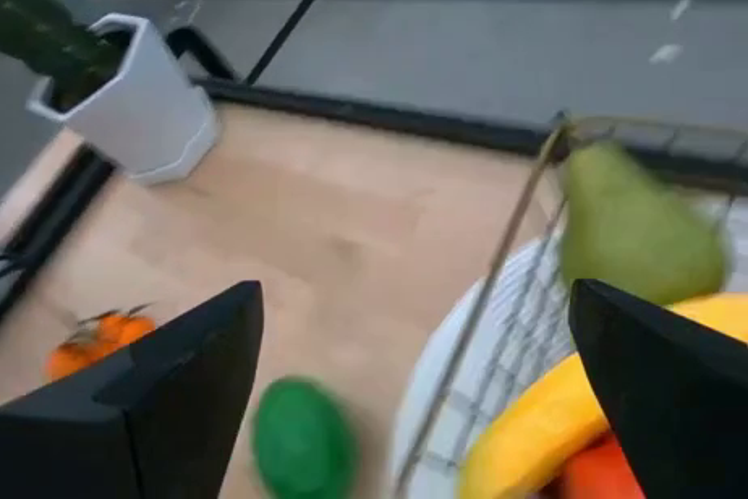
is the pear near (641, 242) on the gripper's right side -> Yes.
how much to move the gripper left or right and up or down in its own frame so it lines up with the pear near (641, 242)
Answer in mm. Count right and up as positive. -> (114, -40)
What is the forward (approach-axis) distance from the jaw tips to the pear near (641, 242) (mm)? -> 119
